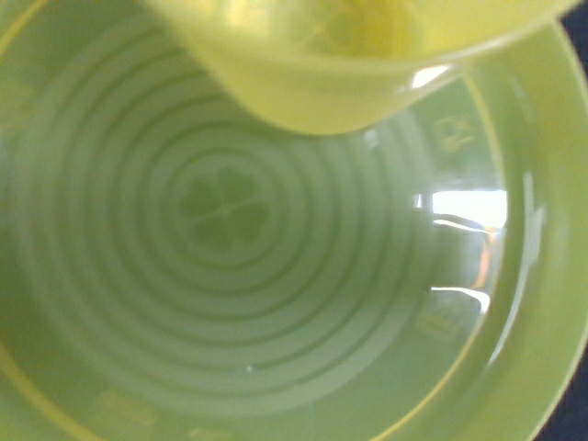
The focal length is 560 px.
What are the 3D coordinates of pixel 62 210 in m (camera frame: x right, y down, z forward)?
(-0.063, -0.003, 0.152)

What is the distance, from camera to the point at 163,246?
152 millimetres

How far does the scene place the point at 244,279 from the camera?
0.152m

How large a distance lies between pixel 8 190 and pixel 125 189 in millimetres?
31

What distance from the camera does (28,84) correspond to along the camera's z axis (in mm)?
151

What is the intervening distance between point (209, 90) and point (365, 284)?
0.221 feet

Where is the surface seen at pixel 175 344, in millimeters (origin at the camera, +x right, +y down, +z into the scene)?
(-32, 33, 153)

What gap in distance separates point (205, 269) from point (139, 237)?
0.020 m

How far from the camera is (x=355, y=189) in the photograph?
5.95 inches

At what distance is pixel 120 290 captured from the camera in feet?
0.499

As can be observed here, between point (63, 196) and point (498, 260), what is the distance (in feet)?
0.387

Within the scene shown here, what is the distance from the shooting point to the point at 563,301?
141 mm

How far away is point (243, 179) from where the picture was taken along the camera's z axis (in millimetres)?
151

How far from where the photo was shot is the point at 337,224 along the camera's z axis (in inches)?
5.97

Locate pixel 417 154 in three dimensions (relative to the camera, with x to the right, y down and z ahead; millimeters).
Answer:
(33, -18, 151)

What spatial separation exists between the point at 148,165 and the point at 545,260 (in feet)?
0.352

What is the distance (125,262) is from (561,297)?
0.113 m

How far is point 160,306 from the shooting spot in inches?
5.99
